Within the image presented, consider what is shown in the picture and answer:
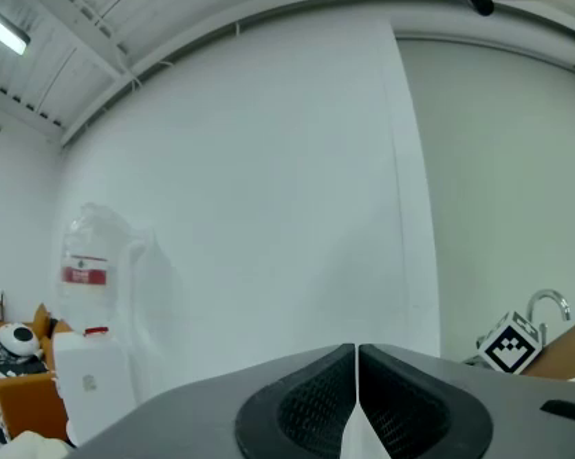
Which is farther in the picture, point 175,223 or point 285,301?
point 175,223

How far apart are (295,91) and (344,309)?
2.925 ft

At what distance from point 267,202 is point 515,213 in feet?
3.12

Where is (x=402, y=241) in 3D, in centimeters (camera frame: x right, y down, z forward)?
(32.4, 3.1, 53.0)

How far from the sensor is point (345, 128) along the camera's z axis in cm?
69.4

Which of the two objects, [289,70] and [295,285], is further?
[289,70]

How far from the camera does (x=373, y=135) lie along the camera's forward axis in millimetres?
647

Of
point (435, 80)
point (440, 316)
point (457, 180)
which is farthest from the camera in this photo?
point (435, 80)

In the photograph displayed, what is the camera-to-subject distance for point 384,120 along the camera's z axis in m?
0.65

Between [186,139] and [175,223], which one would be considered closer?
[175,223]

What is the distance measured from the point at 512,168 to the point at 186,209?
138.6cm

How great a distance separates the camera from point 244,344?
0.65 meters

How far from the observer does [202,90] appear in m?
1.12

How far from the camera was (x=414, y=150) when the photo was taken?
578 mm

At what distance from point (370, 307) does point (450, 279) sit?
0.33 metres

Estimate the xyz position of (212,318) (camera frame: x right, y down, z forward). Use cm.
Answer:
(-27.5, 30.4, 71.5)

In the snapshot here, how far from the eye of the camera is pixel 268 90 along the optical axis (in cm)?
90.1

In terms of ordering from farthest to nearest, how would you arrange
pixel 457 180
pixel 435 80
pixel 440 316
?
pixel 435 80
pixel 457 180
pixel 440 316

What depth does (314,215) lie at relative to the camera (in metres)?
0.66

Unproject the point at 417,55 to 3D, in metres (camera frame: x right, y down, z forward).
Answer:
(0.641, -1.010, 0.829)

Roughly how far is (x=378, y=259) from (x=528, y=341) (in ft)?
1.39

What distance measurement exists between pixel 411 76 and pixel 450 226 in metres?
0.82

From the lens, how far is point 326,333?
552 millimetres
